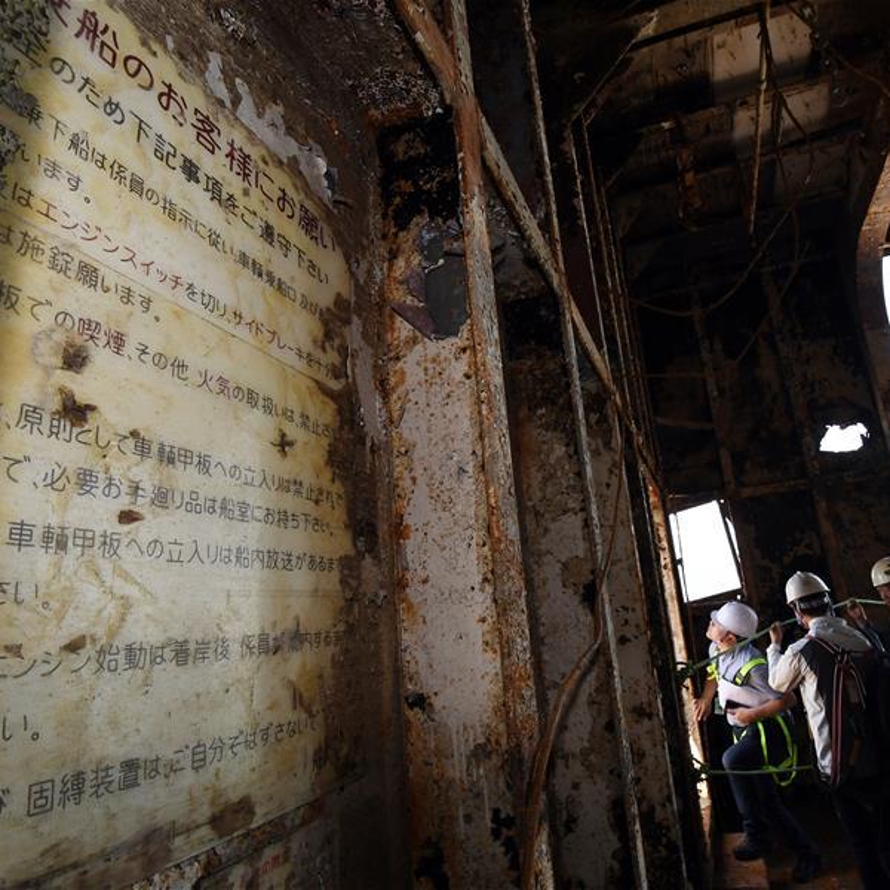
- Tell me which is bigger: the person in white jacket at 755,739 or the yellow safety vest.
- The person in white jacket
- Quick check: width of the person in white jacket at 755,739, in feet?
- 1.3 ft
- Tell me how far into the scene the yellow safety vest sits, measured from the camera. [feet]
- 14.2 ft
